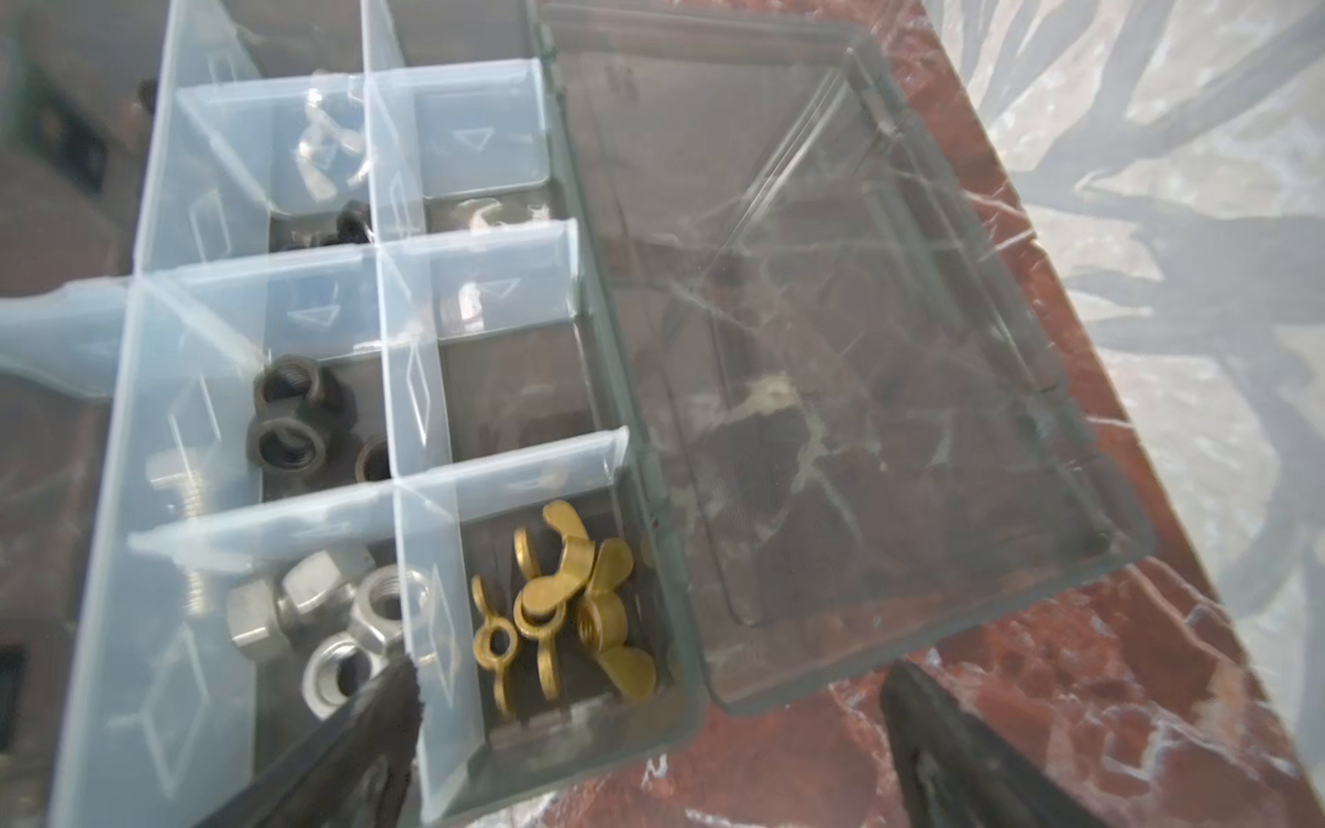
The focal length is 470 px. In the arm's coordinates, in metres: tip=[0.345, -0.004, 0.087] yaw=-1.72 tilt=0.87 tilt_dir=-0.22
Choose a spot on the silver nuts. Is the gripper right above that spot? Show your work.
Silver nuts: pixel (324, 582)
Where the gripper would land: (625, 664)
Error right in the picture ≈ -0.091 m
Error up in the picture ≈ 0.023 m
Picture right, in the arm's axes = (cos(yaw), sin(yaw)) = (cos(-1.72), sin(-1.72)) = (-0.149, -0.989)
Picture up, in the arm's axes = (-sin(yaw), cos(yaw)) = (0.989, -0.149)
Move = error right × picture right + error up × picture up = -0.091 × (-0.149, -0.989) + 0.023 × (0.989, -0.149) = (0.036, 0.087) m
New position = tip + move = (0.345, -0.004) + (0.036, 0.087) = (0.381, 0.083) m
Length of the move = √(0.036² + 0.087²) = 0.094 m
Lined up (within 0.02 m)? 0.094 ≥ 0.02, so no
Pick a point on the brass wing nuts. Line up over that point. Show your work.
Brass wing nuts: pixel (547, 597)
Where the gripper would land: (625, 664)
Error right in the picture ≈ -0.026 m
Error up in the picture ≈ 0.019 m
Picture right, in the arm's axes = (cos(yaw), sin(yaw)) = (cos(-1.72), sin(-1.72)) = (-0.149, -0.989)
Picture up, in the arm's axes = (-sin(yaw), cos(yaw)) = (0.989, -0.149)
Move = error right × picture right + error up × picture up = -0.026 × (-0.149, -0.989) + 0.019 × (0.989, -0.149) = (0.023, 0.023) m
New position = tip + move = (0.345, -0.004) + (0.023, 0.023) = (0.368, 0.019) m
Length of the move = √(0.023² + 0.023²) = 0.033 m
Lined up to begin with (within 0.02 m)? 0.033 ≥ 0.02, so no
